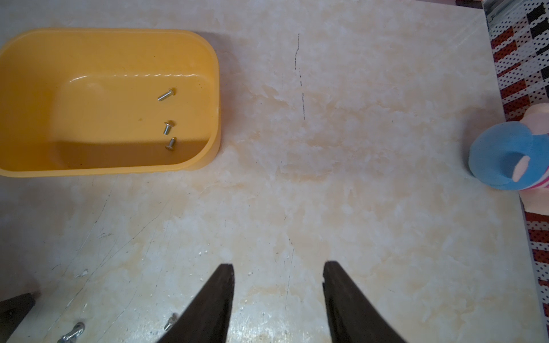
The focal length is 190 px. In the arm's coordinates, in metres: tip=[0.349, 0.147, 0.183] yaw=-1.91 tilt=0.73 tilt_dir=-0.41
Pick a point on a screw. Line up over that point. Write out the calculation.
Screw: pixel (170, 92)
Where the gripper would land: (268, 245)
Offset right in the image ≈ -0.149 m
Offset up in the image ≈ 0.199 m
Image right, in the arm's axes = (cos(yaw), sin(yaw)) = (cos(-1.91), sin(-1.91)) = (-0.333, -0.943)
Image up, in the arm's axes = (-sin(yaw), cos(yaw)) = (0.943, -0.333)
Move = offset right × image right + offset up × image up = -0.149 × (-0.333, -0.943) + 0.199 × (0.943, -0.333) = (0.237, 0.074) m
Target = tip + move = (0.349, 0.147) + (0.237, 0.074) = (0.586, 0.221) m
Length of the move = √(0.237² + 0.074²) = 0.248 m
Lined up before the move (within 0.02 m)? 0.248 ≥ 0.02, so no
